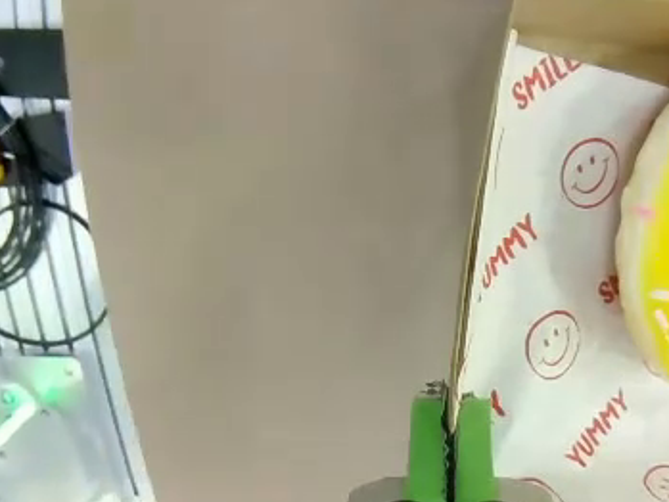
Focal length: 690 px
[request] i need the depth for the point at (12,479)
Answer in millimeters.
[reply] Approximately 562 millimeters.
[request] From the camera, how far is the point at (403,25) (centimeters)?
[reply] Approximately 37.7 centimeters.
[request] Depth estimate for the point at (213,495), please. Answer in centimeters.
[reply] Approximately 50.6 centimeters.
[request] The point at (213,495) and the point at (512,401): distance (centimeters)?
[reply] Approximately 40.4 centimeters.
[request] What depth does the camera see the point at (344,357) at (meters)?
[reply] Approximately 0.453 meters.
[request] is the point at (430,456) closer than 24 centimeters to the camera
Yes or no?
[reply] Yes.
